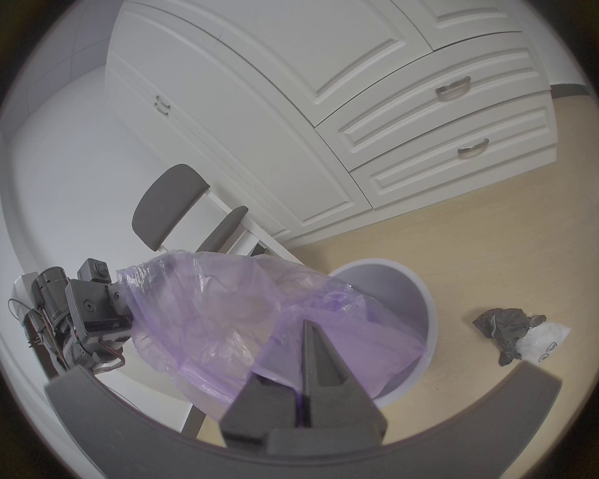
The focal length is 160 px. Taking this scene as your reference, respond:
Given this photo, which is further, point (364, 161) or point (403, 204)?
point (403, 204)

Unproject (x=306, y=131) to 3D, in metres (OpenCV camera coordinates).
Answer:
(0.021, -0.342, 0.452)

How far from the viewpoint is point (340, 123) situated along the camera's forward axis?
0.398 meters

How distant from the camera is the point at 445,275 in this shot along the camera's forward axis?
32.9 cm

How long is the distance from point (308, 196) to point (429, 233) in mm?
472

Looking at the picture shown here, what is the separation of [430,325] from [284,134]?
1.960 feet

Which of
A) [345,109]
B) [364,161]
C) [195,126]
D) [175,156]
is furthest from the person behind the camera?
[175,156]

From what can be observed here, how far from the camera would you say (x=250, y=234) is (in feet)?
1.300

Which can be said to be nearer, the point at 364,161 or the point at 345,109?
the point at 345,109

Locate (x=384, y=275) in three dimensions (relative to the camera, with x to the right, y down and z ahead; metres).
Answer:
(0.145, 0.059, 0.253)

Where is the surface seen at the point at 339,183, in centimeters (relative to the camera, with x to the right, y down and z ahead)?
(14.6, -20.6, 56.3)

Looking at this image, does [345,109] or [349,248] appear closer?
[345,109]

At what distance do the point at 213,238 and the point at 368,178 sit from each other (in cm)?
50.9

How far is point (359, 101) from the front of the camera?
331 millimetres

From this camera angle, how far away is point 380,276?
264mm

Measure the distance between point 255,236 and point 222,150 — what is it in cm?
47.8

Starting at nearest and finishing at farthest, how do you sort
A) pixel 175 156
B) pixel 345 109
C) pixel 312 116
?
pixel 345 109
pixel 312 116
pixel 175 156

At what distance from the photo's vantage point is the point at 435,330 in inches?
5.01

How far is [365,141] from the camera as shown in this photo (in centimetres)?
41.2

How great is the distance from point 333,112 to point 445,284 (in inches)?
21.72

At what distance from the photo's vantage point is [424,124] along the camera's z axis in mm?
305

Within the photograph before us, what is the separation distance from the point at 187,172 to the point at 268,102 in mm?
445

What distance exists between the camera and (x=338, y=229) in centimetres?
76.2
